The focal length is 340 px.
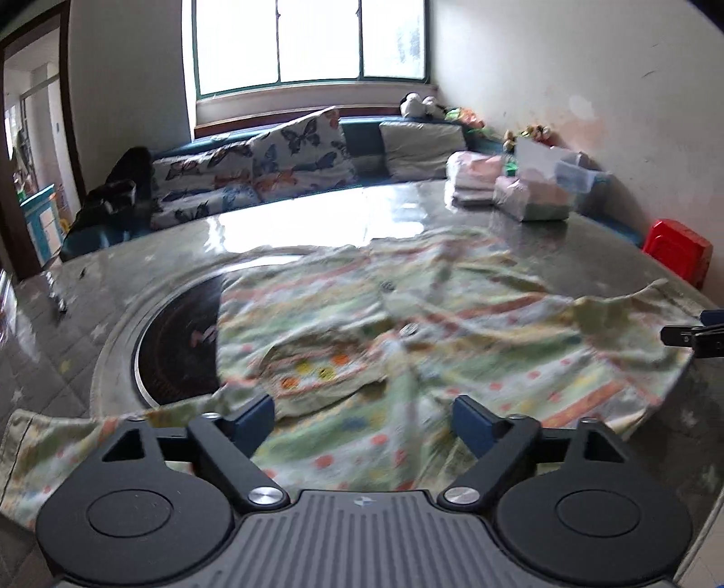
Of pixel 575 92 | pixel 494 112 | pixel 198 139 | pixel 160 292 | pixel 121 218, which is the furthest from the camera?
pixel 494 112

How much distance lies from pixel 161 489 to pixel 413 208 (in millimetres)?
538

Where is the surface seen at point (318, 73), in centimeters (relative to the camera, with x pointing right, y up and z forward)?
(-38.8, 206.1, 225.2)

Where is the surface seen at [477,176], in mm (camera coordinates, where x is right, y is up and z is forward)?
(231, 290, 618)

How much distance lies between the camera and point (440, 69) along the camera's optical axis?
237.6cm

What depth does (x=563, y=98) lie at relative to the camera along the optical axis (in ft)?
4.80

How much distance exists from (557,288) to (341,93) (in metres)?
2.71

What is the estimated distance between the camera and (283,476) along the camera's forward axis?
16.9cm

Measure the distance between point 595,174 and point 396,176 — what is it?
3.839 feet

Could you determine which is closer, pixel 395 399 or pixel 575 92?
pixel 395 399

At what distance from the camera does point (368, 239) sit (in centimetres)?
43.1

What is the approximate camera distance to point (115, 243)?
1.15 metres

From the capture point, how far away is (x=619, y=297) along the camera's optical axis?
294 millimetres

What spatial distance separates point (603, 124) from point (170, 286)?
83.47 inches

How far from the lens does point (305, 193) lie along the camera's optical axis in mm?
1723

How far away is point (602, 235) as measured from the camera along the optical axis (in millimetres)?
468

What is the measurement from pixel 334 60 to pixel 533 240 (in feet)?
9.15

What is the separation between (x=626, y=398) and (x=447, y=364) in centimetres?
14.5

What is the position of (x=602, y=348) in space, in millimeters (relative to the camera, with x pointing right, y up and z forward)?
(208, -26, 240)

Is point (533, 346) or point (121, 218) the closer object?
point (533, 346)

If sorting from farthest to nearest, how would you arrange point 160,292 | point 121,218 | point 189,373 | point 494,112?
1. point 494,112
2. point 121,218
3. point 160,292
4. point 189,373

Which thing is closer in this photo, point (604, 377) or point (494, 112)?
point (604, 377)

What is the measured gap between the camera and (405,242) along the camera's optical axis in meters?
0.41
